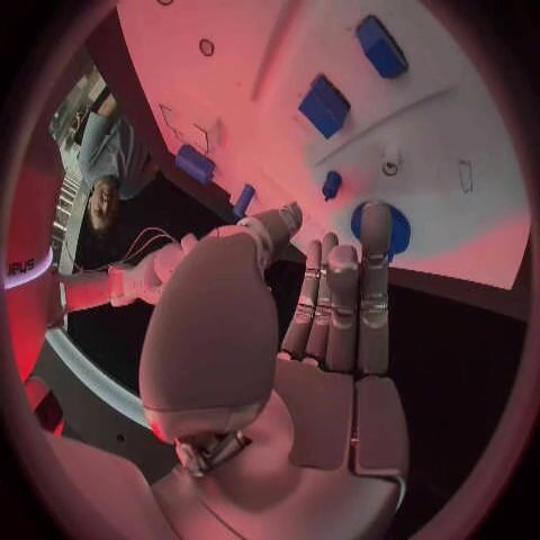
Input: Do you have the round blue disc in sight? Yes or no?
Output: yes
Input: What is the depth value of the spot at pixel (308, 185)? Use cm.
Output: about 14.3 cm
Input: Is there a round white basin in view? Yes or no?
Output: no
